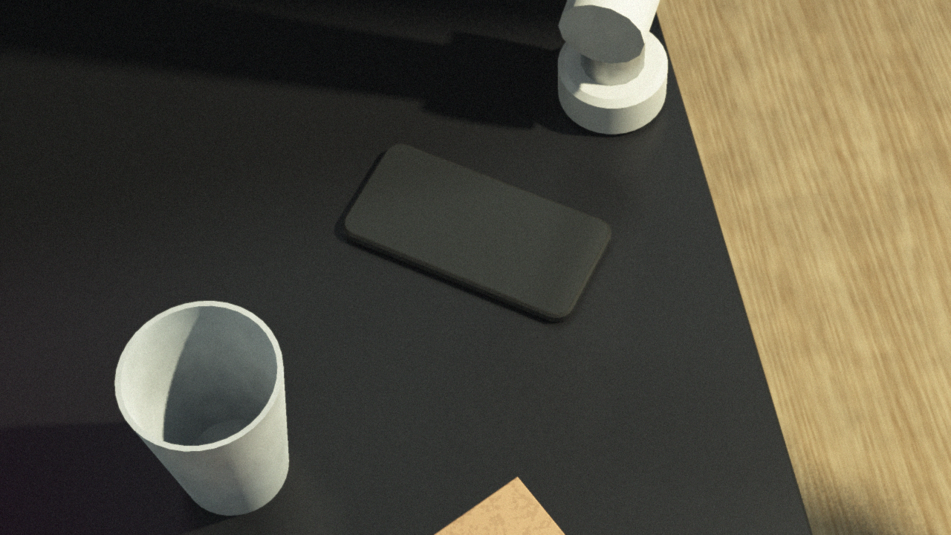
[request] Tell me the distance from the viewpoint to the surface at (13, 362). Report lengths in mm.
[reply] 1046 mm
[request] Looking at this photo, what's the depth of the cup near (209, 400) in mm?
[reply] 995 mm
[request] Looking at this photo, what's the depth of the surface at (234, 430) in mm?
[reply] 1011 mm
